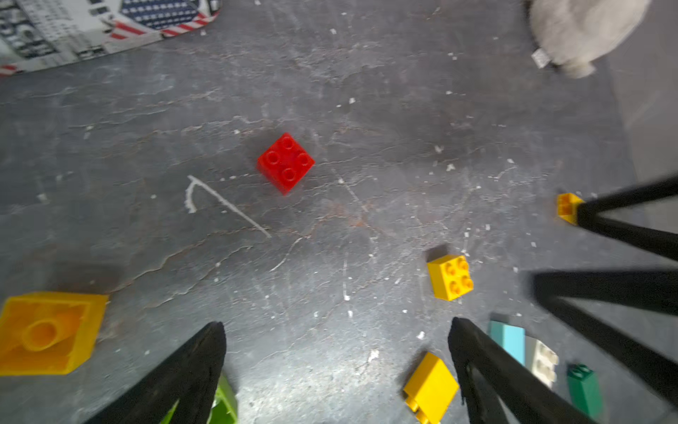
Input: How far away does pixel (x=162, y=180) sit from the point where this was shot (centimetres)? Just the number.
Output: 16.2
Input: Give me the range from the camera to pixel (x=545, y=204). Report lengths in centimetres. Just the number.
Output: 32.9
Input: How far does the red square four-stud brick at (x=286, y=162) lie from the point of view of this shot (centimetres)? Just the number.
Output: 17.7
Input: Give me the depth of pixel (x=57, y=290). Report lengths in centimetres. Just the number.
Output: 13.4
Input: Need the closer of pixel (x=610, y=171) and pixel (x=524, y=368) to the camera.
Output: pixel (x=524, y=368)
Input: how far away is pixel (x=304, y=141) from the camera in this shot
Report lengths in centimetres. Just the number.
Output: 20.7
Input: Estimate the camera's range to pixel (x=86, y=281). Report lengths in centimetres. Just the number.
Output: 14.0
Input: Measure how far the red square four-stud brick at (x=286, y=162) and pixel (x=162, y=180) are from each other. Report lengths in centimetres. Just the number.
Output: 8.4
